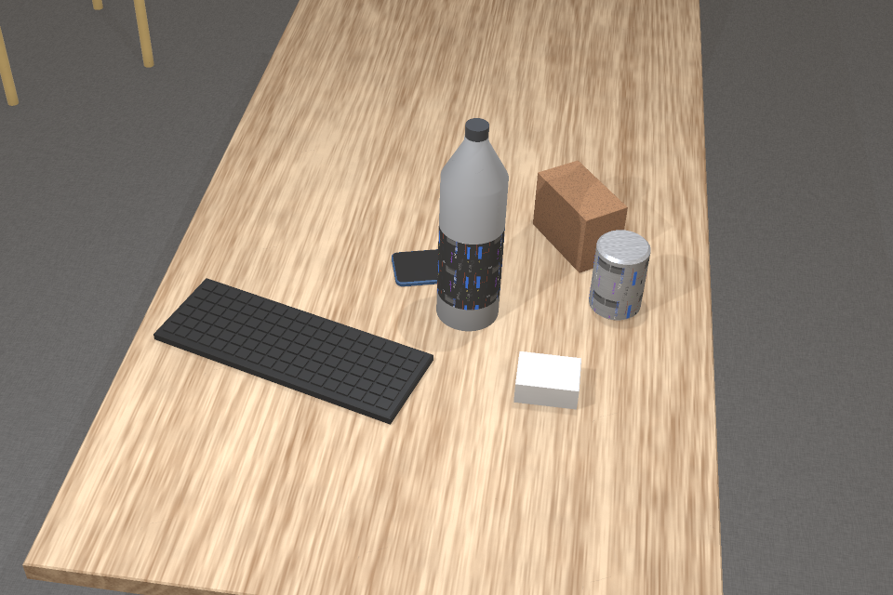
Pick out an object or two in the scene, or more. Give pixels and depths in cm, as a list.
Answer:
- can (619, 274): 162.3 cm

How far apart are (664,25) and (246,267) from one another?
103.8 centimetres

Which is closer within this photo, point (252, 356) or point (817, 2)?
point (252, 356)

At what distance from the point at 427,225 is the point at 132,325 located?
37.62 inches

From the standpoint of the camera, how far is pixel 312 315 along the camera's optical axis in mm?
1652

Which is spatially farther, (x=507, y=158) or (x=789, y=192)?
(x=789, y=192)

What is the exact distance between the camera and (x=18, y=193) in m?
2.858

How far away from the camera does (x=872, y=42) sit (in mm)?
3523

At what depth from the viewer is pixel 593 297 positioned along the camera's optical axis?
1679 millimetres

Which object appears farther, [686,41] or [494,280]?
[686,41]

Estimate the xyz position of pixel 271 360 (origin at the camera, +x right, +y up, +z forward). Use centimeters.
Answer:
(-23.2, -8.3, 158.1)

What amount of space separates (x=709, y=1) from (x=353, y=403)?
2.571m

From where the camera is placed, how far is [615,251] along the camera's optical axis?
1624 mm

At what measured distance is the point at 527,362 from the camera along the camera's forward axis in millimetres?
1566

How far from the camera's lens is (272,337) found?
63.48 inches

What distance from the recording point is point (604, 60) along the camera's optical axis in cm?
221.6

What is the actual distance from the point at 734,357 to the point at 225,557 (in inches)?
56.58

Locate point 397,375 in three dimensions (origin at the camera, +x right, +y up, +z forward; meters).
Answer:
(-0.064, -0.102, 1.567)
